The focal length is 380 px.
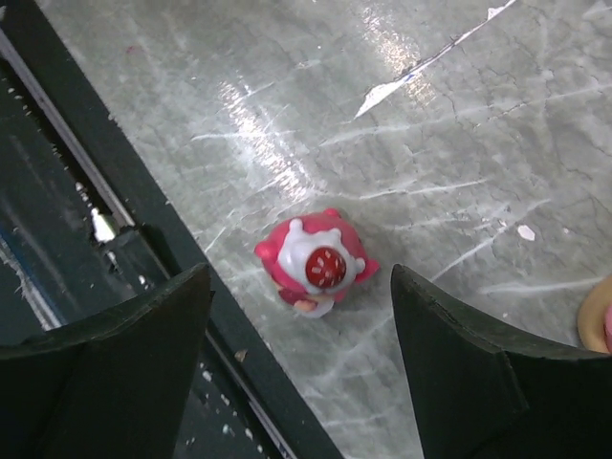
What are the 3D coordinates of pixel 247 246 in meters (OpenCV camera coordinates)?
(-0.033, 0.009, 0.189)

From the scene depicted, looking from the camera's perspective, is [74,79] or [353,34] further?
[74,79]

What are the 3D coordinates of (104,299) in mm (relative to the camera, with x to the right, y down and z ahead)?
(-117, 41, 211)

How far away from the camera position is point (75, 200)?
0.21 m

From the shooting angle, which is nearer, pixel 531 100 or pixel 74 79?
pixel 531 100

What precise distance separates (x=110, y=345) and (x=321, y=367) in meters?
0.13

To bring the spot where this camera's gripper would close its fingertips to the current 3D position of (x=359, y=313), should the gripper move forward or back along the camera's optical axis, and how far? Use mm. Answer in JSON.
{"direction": "forward", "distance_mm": 33}

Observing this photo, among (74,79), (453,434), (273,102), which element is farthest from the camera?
(74,79)

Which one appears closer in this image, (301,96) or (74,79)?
(301,96)

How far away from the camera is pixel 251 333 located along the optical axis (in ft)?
0.65

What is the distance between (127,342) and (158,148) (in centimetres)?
13.2

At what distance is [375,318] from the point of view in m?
0.18

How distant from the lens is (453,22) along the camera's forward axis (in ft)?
0.51

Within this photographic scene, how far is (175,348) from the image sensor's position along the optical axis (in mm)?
113

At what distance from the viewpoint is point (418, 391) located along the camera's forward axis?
0.11m

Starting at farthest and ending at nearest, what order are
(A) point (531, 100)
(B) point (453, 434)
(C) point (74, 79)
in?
(C) point (74, 79) > (A) point (531, 100) > (B) point (453, 434)

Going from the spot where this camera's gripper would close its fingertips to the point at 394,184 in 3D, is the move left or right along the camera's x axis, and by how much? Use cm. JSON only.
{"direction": "right", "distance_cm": 4.2}

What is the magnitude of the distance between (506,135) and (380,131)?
0.05 meters

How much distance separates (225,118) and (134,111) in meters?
0.05

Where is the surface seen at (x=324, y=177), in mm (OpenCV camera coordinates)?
(5, -23, 176)

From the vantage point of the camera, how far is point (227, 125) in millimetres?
183

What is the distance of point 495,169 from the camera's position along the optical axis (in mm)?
160

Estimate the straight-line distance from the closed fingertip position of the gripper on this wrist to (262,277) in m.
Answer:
0.05

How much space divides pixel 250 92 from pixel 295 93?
0.02 m

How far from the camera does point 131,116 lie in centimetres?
19.3

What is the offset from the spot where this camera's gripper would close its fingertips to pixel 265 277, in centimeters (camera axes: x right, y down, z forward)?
(-1.9, 0.7, 4.1)
